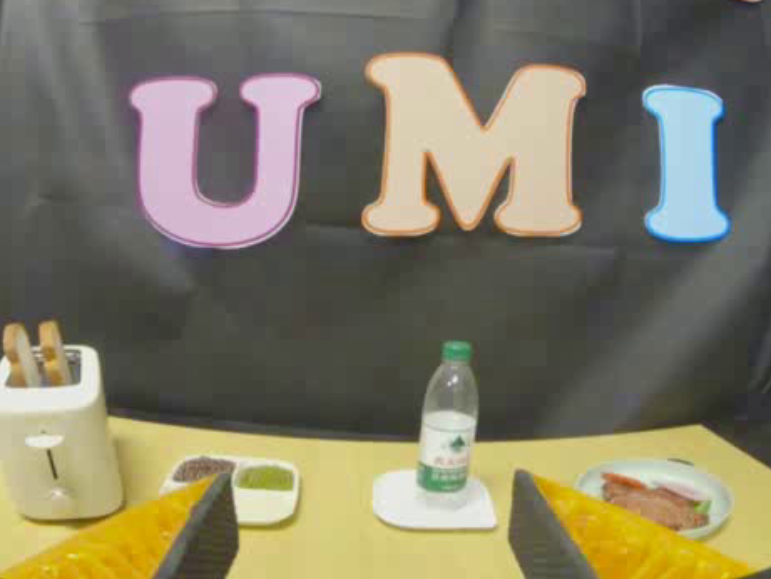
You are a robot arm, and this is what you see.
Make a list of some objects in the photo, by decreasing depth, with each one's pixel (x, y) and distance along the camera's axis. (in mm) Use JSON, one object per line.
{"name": "colorful letter", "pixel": [686, 210], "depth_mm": 863}
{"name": "colorful letter", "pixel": [430, 117], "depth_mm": 839}
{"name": "colorful letter", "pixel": [169, 109], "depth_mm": 817}
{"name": "white divided dish", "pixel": [395, 496], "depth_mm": 607}
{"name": "plastic bottle", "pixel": [450, 400], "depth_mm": 574}
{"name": "white divided dish", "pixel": [253, 506], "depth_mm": 548}
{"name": "red meat slice", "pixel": [671, 509], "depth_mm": 504}

